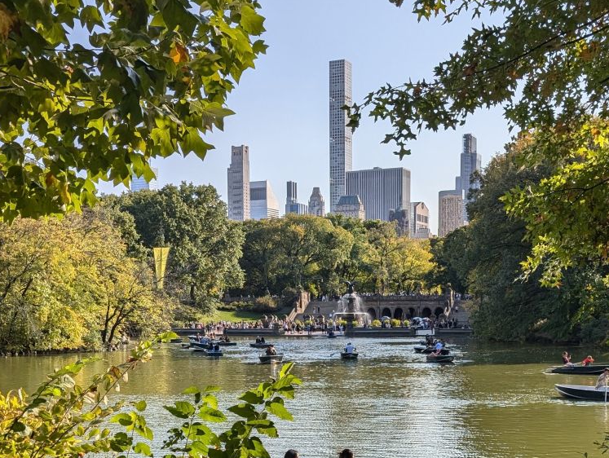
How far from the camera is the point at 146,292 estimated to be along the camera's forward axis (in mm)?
47822

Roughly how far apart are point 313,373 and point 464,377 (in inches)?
281

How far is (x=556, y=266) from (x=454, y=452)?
903 cm

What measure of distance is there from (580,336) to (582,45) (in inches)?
1550

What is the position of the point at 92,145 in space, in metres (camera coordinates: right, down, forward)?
(-1.14, -0.45, 4.11)

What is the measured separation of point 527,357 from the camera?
36.6 meters

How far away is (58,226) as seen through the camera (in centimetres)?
4069

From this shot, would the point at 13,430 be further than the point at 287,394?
Yes

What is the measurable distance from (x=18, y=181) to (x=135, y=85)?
1.75 m

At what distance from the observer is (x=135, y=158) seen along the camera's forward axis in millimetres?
4117

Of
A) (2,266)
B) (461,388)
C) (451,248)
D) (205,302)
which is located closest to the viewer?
(461,388)

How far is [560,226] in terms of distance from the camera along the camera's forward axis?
227 inches

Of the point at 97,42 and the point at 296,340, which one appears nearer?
the point at 97,42

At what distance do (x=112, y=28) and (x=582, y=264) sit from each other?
19.5 ft

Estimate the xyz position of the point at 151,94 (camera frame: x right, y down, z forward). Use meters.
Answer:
(-0.66, -0.58, 3.25)

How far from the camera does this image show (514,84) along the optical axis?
5640mm

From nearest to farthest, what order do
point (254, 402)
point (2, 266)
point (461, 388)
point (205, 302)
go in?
point (254, 402)
point (461, 388)
point (2, 266)
point (205, 302)

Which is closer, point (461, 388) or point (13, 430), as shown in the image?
point (13, 430)

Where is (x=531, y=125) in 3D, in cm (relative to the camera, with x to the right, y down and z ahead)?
(203, -93, 644)

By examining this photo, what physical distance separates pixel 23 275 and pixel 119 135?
3702 cm

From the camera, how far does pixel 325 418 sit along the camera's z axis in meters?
20.4

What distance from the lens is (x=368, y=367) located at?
119 feet

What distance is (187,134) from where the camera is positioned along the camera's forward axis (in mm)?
3668
